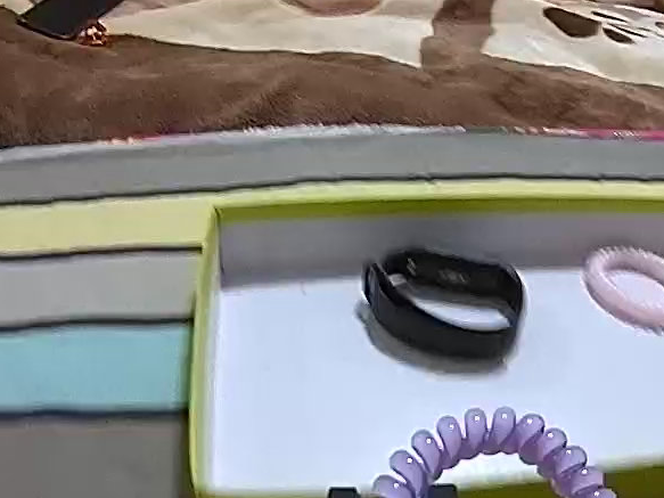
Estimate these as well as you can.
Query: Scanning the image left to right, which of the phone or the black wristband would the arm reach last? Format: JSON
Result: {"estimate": "the black wristband"}
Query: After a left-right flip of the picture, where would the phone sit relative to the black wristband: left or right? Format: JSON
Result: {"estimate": "right"}
